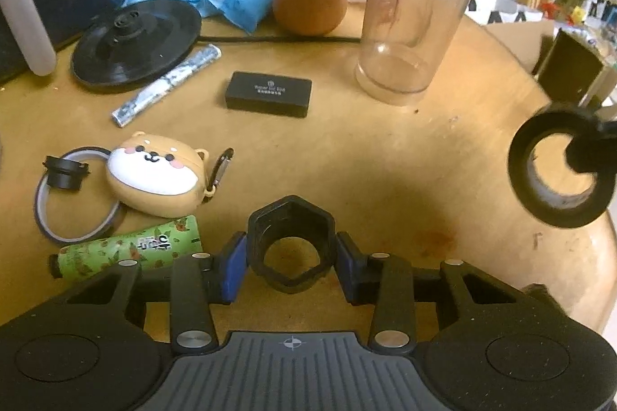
what length is the small black case located at (250, 91)
Round it.
Answer: Around 3 inches.
Camera-to-small black case located at (250, 91) range? Round it.
Answer: Around 11 inches.
Report the depth value at the black hexagonal plastic nut located at (290, 216). Round it.
Answer: Around 6 inches.
What is the direct line distance between the black hexagonal plastic nut located at (290, 216) and the small black case located at (250, 91)? Round it.
Answer: Around 6 inches.
